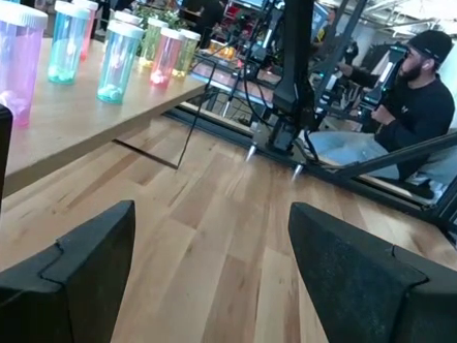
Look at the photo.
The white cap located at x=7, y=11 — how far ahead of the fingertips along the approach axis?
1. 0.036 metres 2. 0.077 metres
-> 2. 0.077 metres
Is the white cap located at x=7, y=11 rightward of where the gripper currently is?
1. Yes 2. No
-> 2. No
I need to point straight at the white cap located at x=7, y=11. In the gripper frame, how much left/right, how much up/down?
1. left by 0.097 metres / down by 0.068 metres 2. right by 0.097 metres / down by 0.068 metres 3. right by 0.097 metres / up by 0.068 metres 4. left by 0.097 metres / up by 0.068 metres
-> 4. left by 0.097 metres / up by 0.068 metres
